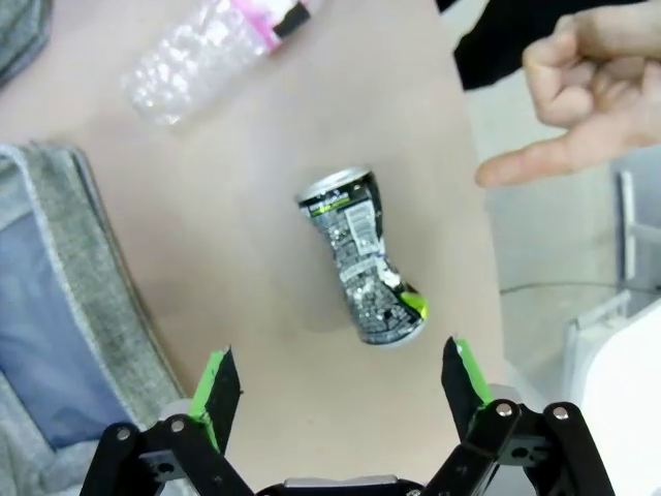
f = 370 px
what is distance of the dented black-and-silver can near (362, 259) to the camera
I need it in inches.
8.7

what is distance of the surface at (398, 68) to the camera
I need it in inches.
9.3

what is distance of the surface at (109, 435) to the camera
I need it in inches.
3.2

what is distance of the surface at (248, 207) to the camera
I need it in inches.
9.8

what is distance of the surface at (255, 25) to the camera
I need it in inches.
7.1

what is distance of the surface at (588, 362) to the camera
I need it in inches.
13.5

